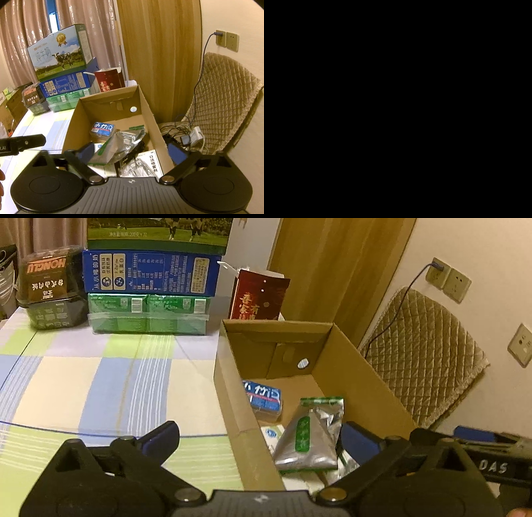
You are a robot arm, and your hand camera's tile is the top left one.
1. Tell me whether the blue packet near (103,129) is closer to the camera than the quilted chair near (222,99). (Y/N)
Y
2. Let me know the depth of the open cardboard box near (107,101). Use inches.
16.4 inches
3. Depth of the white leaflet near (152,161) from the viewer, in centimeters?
28.9 centimeters
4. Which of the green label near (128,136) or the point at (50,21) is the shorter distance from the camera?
the green label near (128,136)
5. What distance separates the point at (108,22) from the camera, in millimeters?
1120 millimeters
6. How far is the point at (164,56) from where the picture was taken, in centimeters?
65.6 centimeters
